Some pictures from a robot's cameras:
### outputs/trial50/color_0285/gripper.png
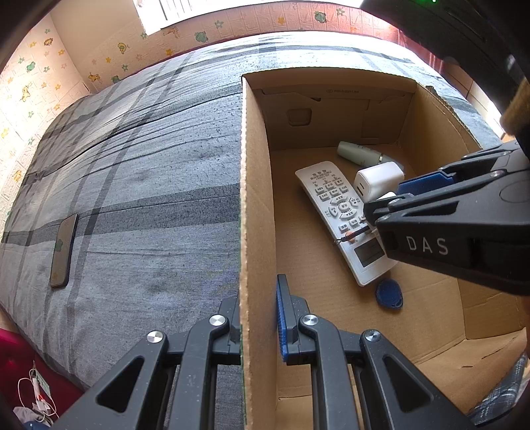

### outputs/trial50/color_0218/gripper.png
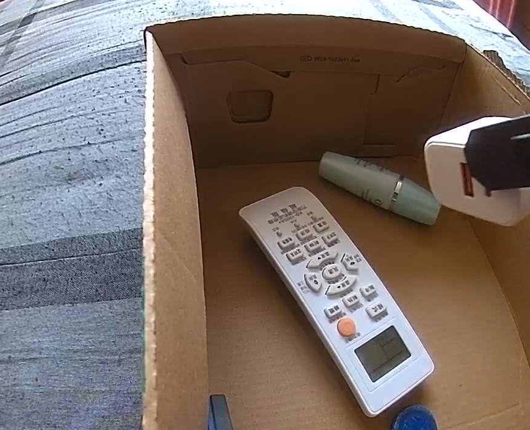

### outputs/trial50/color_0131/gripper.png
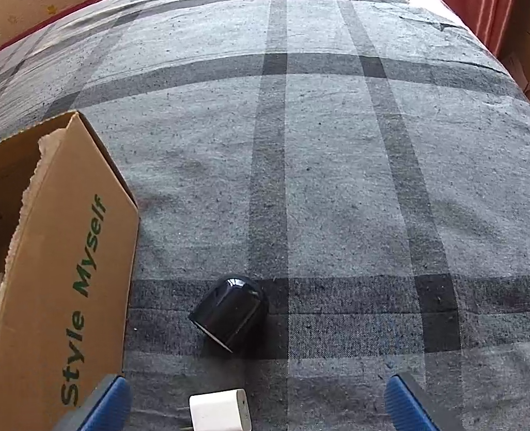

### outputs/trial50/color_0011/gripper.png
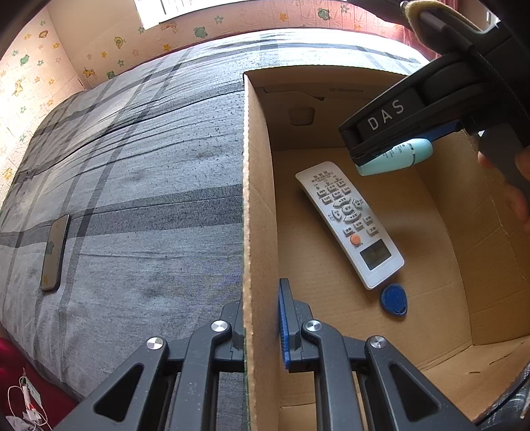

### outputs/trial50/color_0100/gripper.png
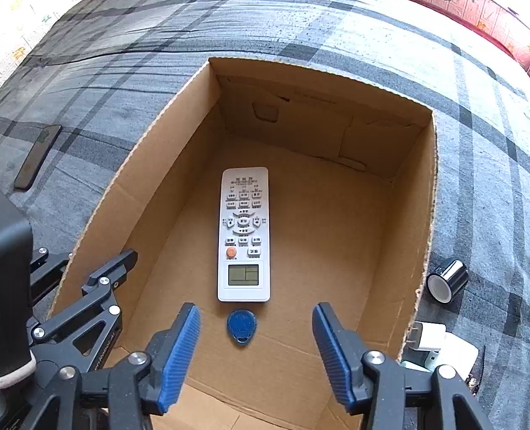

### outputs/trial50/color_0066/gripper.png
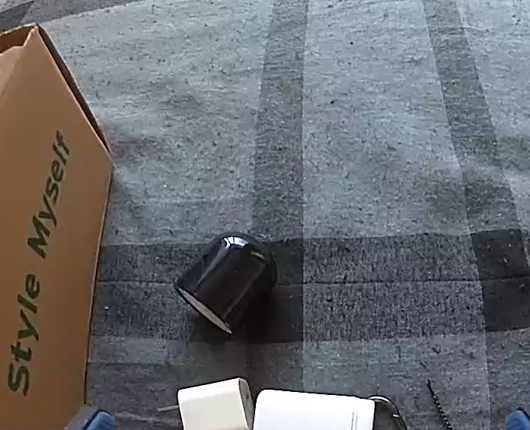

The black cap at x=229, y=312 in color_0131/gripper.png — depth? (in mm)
Maybe 172 millimetres.

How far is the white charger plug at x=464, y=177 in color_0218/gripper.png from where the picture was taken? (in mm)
Estimated at 119 millimetres.

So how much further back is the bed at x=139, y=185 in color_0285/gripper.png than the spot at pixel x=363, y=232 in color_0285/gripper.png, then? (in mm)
Looks like 108 millimetres.

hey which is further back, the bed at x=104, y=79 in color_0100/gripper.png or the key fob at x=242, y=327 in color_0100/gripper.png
The bed is deeper.

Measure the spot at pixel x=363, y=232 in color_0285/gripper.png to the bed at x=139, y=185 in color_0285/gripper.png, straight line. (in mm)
I get 318 millimetres.

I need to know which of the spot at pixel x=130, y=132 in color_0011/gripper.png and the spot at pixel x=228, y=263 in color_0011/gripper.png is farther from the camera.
The more distant is the spot at pixel x=130, y=132 in color_0011/gripper.png.

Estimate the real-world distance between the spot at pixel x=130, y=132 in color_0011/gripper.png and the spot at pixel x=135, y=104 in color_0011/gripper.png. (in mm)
The distance is about 177 millimetres.

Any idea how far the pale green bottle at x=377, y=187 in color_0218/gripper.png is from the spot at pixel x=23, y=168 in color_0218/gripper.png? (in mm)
Approximately 286 millimetres.

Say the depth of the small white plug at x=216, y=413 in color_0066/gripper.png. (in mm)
Roughly 186 millimetres.

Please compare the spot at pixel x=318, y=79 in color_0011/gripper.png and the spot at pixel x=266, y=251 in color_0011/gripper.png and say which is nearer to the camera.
Looks like the spot at pixel x=266, y=251 in color_0011/gripper.png.

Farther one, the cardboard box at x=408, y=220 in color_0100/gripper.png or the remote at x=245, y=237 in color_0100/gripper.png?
The remote is more distant.

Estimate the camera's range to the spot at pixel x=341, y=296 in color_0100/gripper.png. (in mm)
Estimated at 223 millimetres.

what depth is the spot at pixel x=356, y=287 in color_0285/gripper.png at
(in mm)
Somewhere near 166 millimetres.

